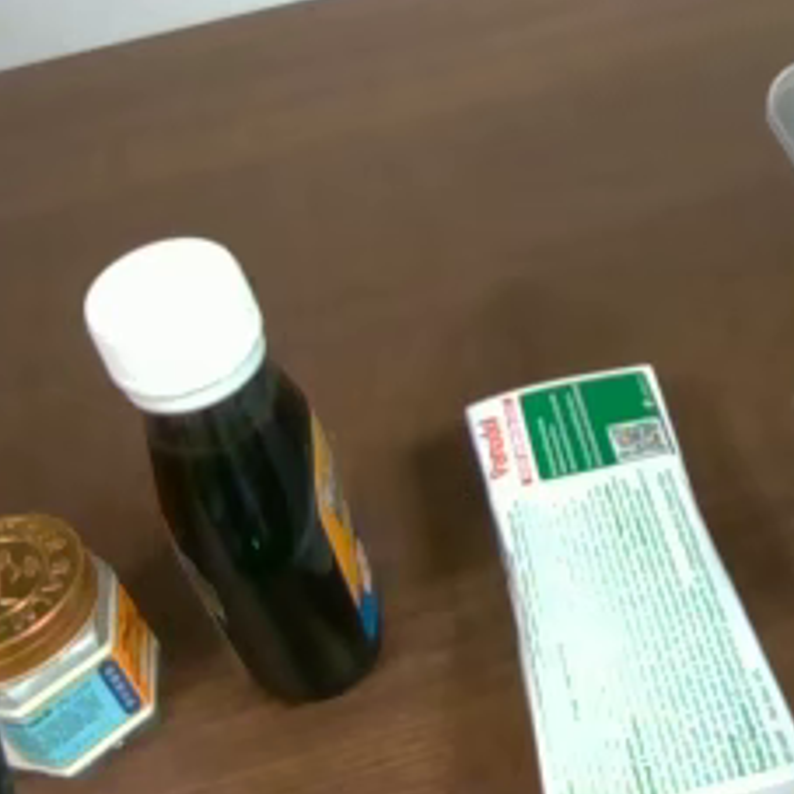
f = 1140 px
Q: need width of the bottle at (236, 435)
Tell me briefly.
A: It measures about 3.5 cm.
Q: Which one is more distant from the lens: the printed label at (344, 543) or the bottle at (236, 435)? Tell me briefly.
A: Farther: the printed label
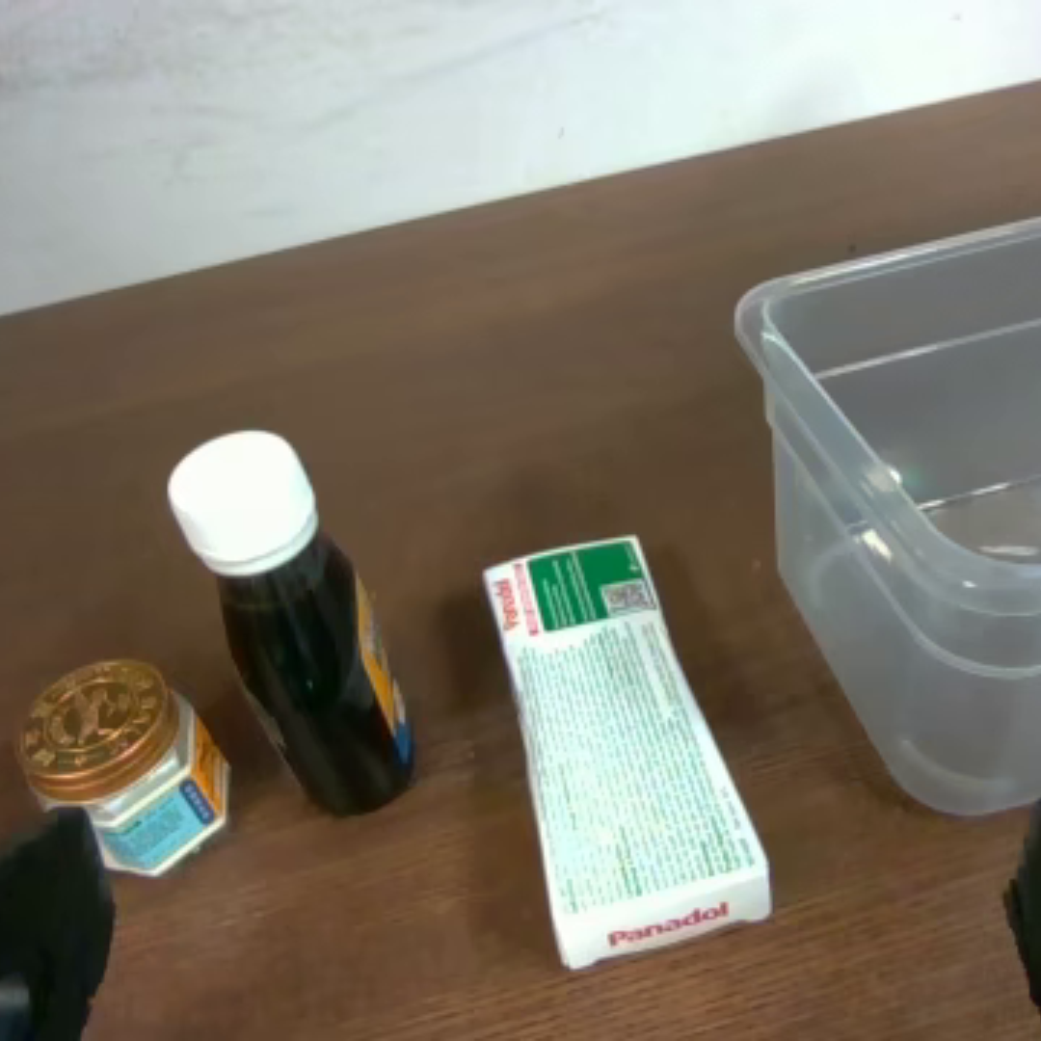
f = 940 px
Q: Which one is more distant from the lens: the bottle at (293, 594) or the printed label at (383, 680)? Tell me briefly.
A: Farther: the printed label
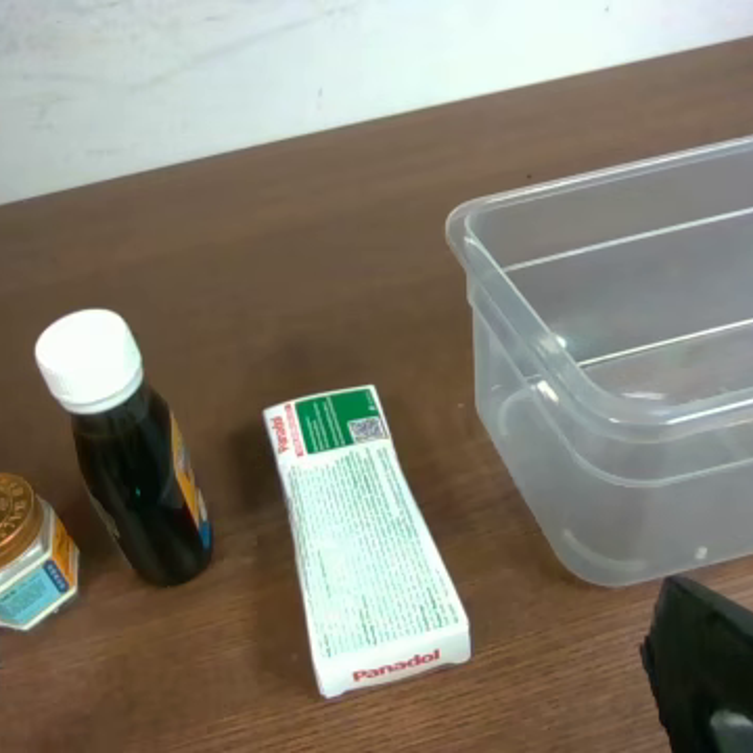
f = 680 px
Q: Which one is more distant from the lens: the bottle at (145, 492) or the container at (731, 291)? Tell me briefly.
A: Farther: the container
